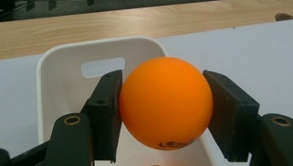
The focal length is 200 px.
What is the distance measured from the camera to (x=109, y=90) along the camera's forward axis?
0.086 m

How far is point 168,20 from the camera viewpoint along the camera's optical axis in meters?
0.373

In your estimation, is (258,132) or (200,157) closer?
(258,132)

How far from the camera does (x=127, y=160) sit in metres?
0.203

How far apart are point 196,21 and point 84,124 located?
356 mm

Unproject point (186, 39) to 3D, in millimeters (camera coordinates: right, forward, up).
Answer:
(63, 318, 68)

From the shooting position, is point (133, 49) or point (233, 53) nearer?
point (133, 49)

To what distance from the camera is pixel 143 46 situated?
17.7 cm

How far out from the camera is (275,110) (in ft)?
0.852

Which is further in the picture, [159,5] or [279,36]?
[159,5]

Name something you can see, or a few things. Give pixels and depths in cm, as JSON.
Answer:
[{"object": "orange ball", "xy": [166, 101], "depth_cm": 8.0}]

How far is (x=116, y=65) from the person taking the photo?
276mm

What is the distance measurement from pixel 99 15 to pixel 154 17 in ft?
0.327

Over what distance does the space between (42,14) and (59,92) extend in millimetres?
1410

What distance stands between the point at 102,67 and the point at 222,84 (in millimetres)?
207

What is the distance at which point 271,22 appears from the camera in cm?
36.6

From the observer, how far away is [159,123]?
0.264 feet

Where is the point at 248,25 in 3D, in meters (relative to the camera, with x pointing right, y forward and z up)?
(0.179, 0.355, 0.100)
